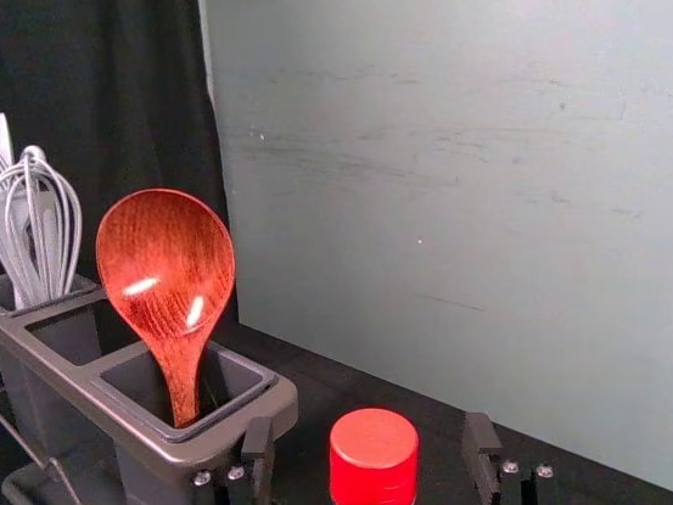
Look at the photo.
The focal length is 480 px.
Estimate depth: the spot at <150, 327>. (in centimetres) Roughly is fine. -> 22 cm.
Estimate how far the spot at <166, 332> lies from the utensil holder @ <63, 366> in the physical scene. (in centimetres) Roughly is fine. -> 5 cm.
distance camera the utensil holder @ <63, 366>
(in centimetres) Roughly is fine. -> 21 cm.
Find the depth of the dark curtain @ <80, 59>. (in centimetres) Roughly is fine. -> 77 cm.
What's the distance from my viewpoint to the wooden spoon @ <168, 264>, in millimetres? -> 226 mm.
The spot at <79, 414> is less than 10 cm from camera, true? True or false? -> False.
